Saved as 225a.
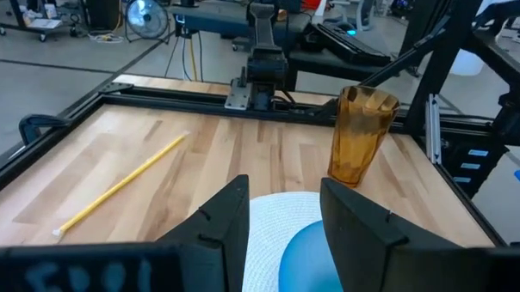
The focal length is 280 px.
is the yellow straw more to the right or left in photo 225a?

Left

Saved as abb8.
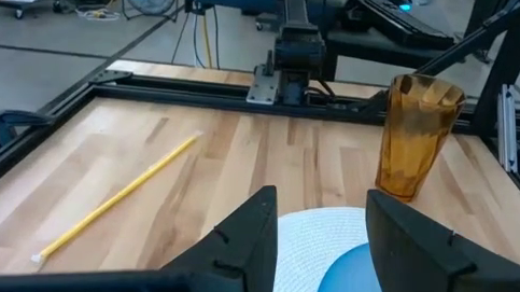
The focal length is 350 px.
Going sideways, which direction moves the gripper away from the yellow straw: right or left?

Right

